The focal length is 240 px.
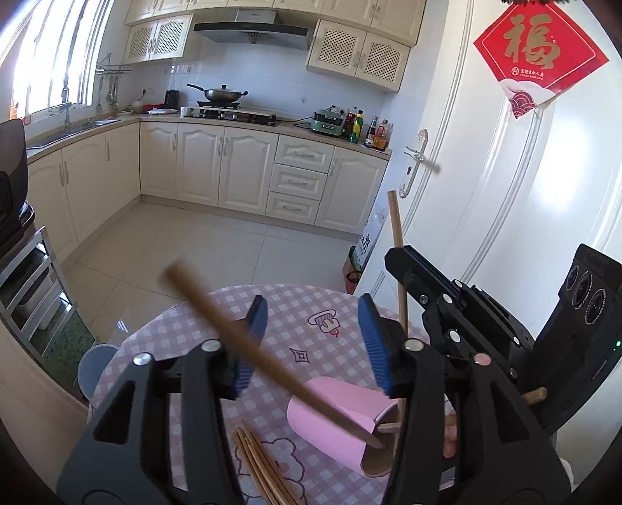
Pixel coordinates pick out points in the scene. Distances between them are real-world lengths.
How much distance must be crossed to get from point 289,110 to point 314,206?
909 mm

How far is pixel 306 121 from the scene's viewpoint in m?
1.905

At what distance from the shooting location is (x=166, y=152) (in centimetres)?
156.5

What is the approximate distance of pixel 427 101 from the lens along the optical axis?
642 millimetres

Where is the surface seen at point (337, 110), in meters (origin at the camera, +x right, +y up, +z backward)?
(0.218, 1.143, -1.914)

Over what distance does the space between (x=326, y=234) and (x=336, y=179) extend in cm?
47.6

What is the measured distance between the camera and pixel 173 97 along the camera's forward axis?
5.512 feet

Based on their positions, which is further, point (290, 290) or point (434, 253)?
point (434, 253)

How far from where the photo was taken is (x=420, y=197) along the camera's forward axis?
701 millimetres

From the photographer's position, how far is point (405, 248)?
142 millimetres

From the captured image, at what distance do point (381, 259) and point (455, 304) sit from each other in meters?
0.779

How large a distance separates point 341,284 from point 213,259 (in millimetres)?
825

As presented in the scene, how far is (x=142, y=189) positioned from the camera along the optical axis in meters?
1.725

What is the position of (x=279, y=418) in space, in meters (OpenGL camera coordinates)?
(-0.039, -0.207, -0.219)

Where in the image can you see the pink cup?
(323, 433)

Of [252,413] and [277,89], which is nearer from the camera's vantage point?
[252,413]

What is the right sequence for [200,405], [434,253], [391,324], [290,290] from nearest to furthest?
[200,405] → [391,324] → [290,290] → [434,253]

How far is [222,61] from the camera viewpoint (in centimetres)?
161.1
